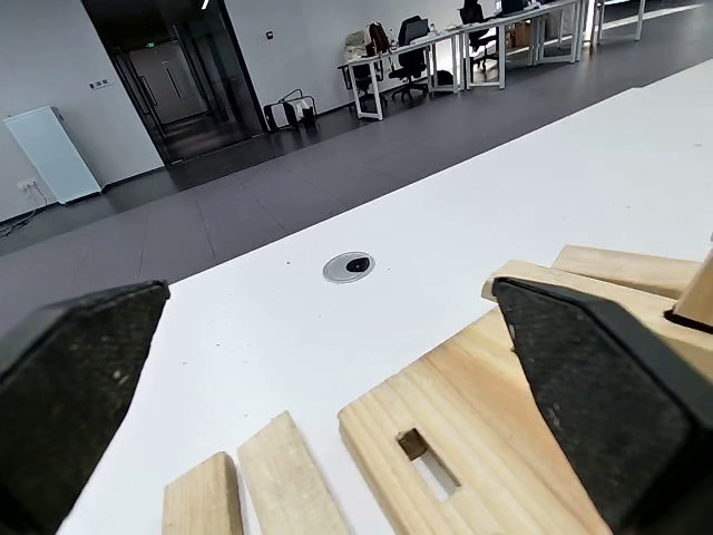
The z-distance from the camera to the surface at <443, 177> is 59 cm.
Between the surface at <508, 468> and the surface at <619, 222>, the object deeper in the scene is the surface at <619, 222>.
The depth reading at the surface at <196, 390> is 29 cm.
